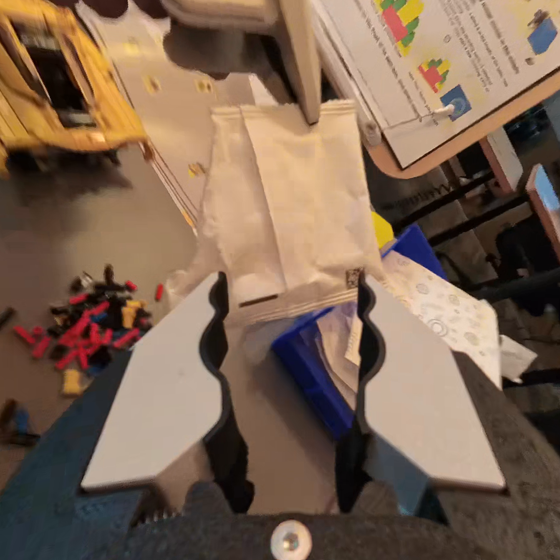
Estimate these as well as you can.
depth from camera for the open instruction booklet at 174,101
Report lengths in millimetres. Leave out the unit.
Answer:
394
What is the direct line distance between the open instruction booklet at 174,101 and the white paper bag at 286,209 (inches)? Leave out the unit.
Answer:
12.2
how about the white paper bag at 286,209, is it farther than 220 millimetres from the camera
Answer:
no
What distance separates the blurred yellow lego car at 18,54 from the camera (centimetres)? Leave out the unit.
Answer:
24.8
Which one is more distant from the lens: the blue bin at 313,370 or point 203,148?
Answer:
point 203,148
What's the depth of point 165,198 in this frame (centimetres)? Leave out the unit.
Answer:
35.1
